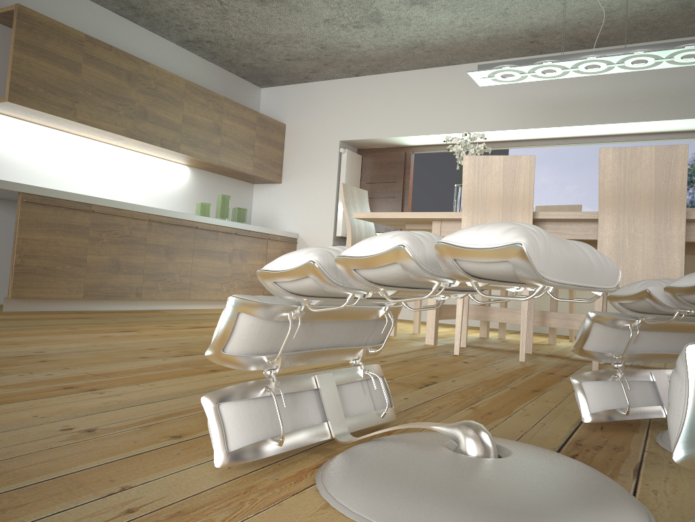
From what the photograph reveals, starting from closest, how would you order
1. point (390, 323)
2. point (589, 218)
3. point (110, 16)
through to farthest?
point (390, 323)
point (589, 218)
point (110, 16)

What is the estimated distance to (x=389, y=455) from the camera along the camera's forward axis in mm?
1002

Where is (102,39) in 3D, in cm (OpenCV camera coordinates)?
(-203, -168, 498)

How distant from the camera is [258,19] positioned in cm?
501

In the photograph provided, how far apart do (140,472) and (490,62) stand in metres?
5.29

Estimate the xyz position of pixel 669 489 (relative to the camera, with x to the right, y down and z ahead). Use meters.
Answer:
(0.59, 0.45, 1.09)

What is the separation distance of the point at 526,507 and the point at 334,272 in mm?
432

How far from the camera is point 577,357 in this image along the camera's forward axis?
330 cm

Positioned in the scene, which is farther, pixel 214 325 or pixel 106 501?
pixel 214 325

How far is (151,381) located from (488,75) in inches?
119

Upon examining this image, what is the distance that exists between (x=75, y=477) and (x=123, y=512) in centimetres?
17

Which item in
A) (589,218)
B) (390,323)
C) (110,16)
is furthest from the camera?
(110,16)

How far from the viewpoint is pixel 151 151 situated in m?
5.26

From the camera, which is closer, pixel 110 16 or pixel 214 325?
pixel 214 325

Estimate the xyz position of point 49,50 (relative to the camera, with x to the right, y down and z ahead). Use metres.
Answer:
(-2.06, -1.33, 4.16)

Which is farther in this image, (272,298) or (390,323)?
(390,323)

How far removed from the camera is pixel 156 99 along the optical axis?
16.4ft

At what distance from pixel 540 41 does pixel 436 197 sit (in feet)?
5.89

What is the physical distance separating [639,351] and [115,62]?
4301 mm

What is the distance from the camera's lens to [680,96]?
15.7 feet

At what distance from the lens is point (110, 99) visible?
15.1ft

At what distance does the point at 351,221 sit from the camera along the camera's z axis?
418 centimetres

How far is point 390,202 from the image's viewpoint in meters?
6.35
